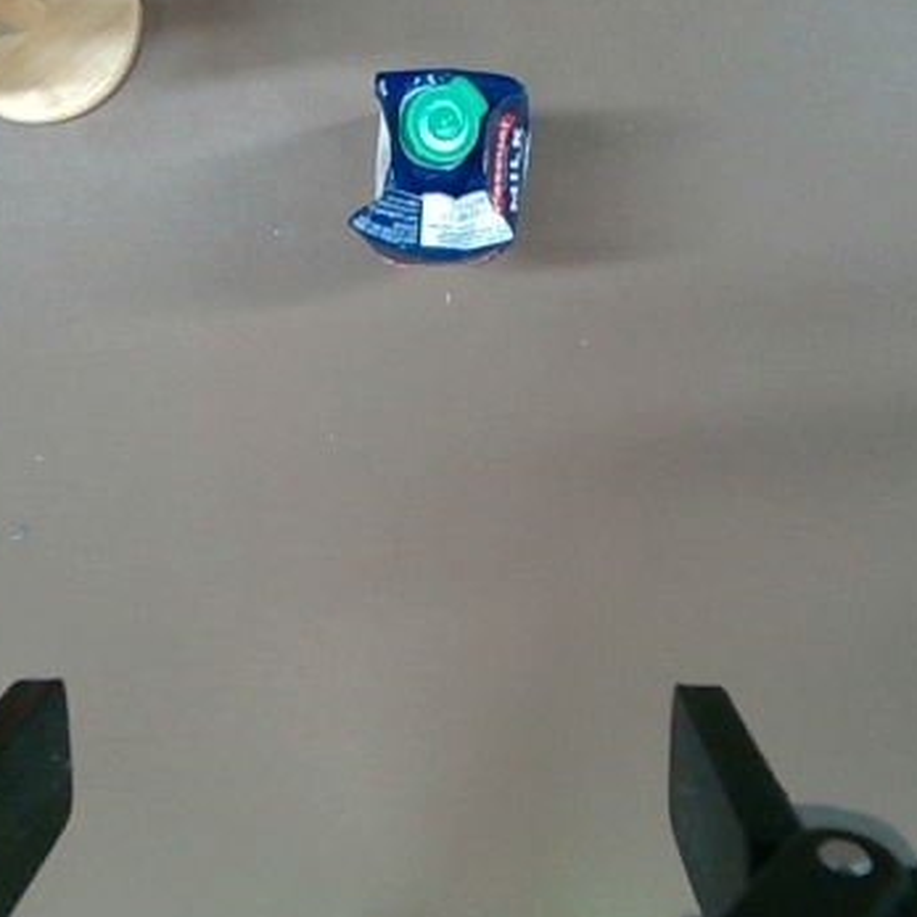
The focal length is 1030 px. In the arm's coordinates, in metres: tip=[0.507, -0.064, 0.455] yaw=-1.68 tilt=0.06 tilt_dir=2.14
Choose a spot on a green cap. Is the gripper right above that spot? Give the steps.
Green cap: pixel (440, 112)
Spot straight below the gripper: (451, 368)
Gap right in the image ≈ 0.004 m
Gap up in the image ≈ 0.129 m
Image right, in the arm's axes = (cos(yaw), sin(yaw)) = (cos(-1.68), sin(-1.68)) = (-0.109, -0.994)
Image up, in the arm's axes = (-sin(yaw), cos(yaw)) = (0.994, -0.109)
Move = gap right × image right + gap up × image up = 0.004 × (-0.109, -0.994) + 0.129 × (0.994, -0.109) = (0.128, -0.018) m
New position = tip + move = (0.507, -0.064) + (0.128, -0.018) = (0.635, -0.082) m
Length of the move = √(0.128² + (-0.018)²) = 0.129 m
Lined up (within 0.02 m)? 0.129 ≥ 0.02, so no
